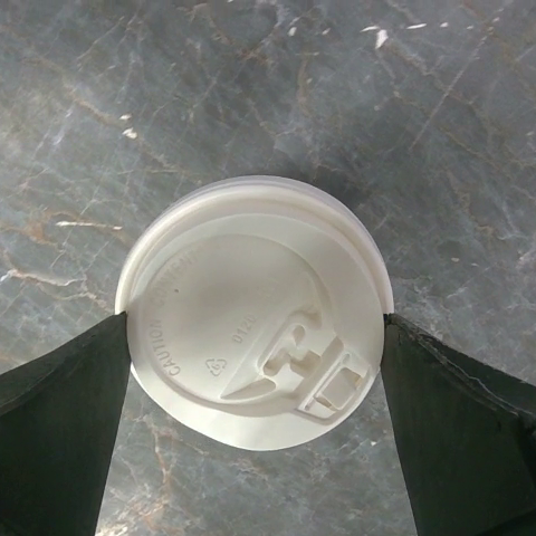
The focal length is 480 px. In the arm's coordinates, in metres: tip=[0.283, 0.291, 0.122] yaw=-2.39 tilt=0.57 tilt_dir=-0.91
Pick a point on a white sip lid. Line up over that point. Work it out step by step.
White sip lid: at (256, 290)
Going straight down, the gripper lands at: (253, 323)
Error right in the image ≈ 0.000 m
Error up in the image ≈ 0.012 m
Image right, in the arm's axes = (cos(yaw), sin(yaw)) = (cos(-2.39), sin(-2.39)) = (-0.731, -0.683)
Image up, in the arm's axes = (-sin(yaw), cos(yaw)) = (0.683, -0.731)
Move = error right · image right + error up · image up = 0.000 · (-0.731, -0.683) + 0.012 · (0.683, -0.731) = (0.008, -0.009) m
Goal = tip + move = (0.283, 0.291) + (0.008, -0.009) = (0.291, 0.282) m
Distance to move = √(0.008² + (-0.009)²) = 0.012 m
Lined up before the move (within 0.02 m)? 0.012 < 0.02, so yes
